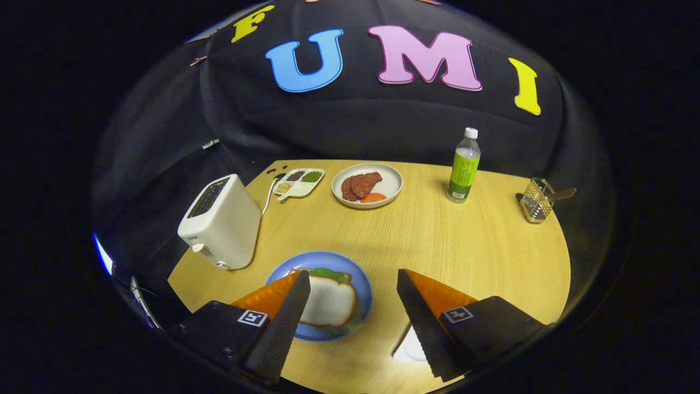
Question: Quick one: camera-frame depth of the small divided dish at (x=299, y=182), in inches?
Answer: 22.1 inches

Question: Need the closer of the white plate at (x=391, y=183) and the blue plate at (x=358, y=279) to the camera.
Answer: the blue plate

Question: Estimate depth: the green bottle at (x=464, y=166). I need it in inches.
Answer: 13.6 inches

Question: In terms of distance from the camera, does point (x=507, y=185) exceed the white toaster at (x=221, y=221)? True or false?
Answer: true

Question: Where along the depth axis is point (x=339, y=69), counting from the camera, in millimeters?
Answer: 437 millimeters

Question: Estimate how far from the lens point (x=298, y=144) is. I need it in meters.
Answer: 0.731 meters

